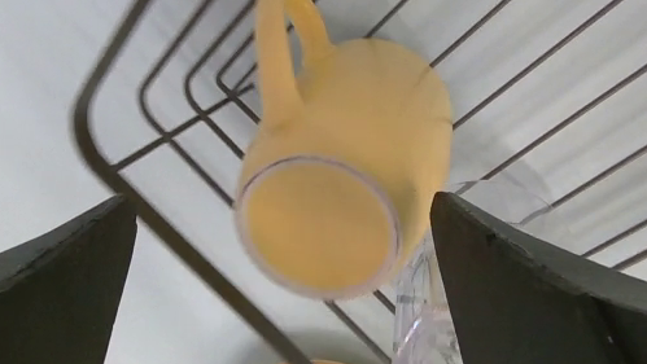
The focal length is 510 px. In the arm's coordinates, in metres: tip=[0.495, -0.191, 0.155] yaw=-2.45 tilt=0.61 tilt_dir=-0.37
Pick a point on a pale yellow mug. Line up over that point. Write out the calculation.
Pale yellow mug: pixel (345, 166)
Spot straight below the gripper: (294, 187)
Gap right in the image ≈ 0.016 m
Gap up in the image ≈ 0.009 m
Image right, in the arm's axes = (cos(yaw), sin(yaw)) = (cos(-2.45), sin(-2.45)) = (-0.770, -0.638)
Image up, in the arm's axes = (-sin(yaw), cos(yaw)) = (0.638, -0.770)
Move = gap right × image right + gap up × image up = 0.016 × (-0.770, -0.638) + 0.009 × (0.638, -0.770) = (-0.007, -0.017) m
New position = tip + move = (0.495, -0.191) + (-0.007, -0.017) = (0.488, -0.208) m
Distance to move = √((-0.007)² + (-0.017)²) = 0.018 m
Lined up before moving (within 0.02 m)? 0.018 < 0.02, so yes
